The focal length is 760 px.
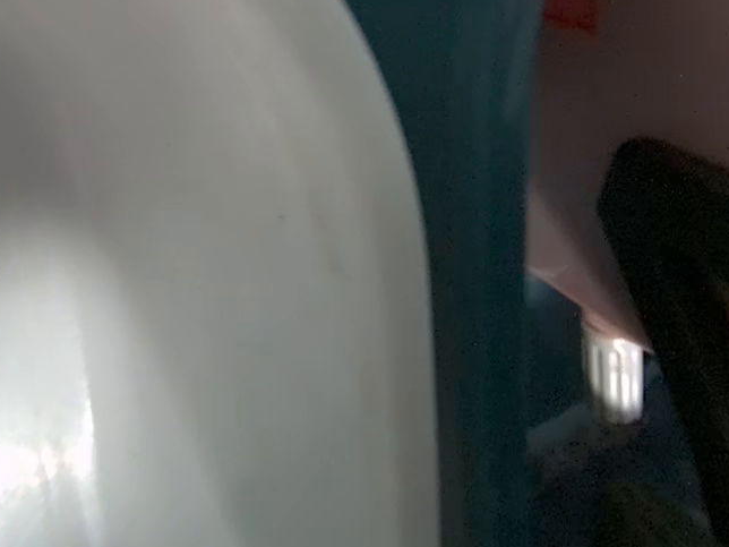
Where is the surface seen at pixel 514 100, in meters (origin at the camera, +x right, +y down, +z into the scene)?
(0.013, -0.015, 0.071)

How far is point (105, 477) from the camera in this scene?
0.421 feet

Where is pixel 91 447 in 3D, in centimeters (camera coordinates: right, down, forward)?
(-4.5, 2.6, 12.6)

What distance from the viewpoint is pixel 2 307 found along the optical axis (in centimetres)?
10.9

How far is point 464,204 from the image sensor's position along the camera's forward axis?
0.07 m

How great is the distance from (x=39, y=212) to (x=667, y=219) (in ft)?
0.29

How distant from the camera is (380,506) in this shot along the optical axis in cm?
7.9

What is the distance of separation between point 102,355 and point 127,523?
29 mm

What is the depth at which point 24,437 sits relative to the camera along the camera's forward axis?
0.12m

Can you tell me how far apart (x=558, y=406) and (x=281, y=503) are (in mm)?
120

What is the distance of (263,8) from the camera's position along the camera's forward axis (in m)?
0.05

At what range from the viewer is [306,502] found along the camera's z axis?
89 millimetres

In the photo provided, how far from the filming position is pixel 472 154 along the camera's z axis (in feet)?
0.24

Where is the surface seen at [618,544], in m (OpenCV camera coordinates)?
(0.027, 0.027, 0.102)

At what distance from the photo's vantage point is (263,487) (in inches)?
3.78
